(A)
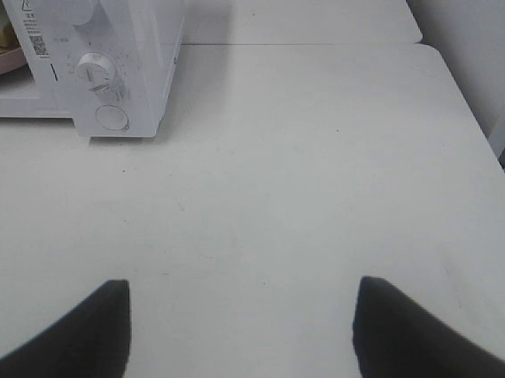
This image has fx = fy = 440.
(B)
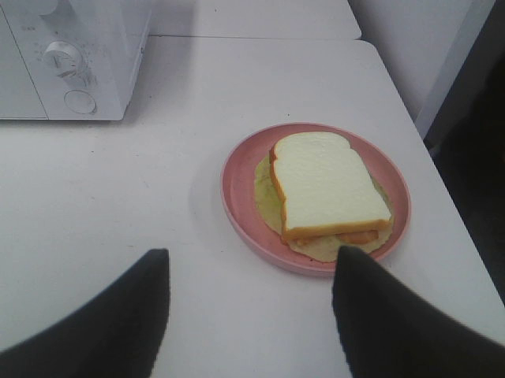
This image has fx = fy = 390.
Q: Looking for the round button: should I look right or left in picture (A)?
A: Left.
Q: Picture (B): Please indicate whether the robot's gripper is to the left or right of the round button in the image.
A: Right.
